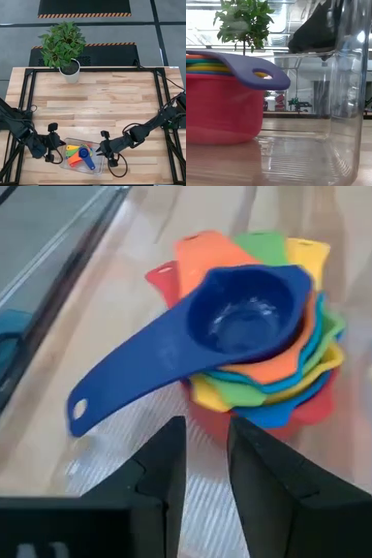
Only counting the approach direction, the measuring cups at (261, 341) is forward of the fingertip plane by 48 millimeters.
Only counting the approach direction, the dark blue cup at (240, 312) is forward of the fingertip plane by 65 millimeters.
To reach the dark blue cup at (240, 312), the hand has to go right.
Measured sideways from the fingers, the position of the measuring cups at (261, 341) is 27 millimeters right.
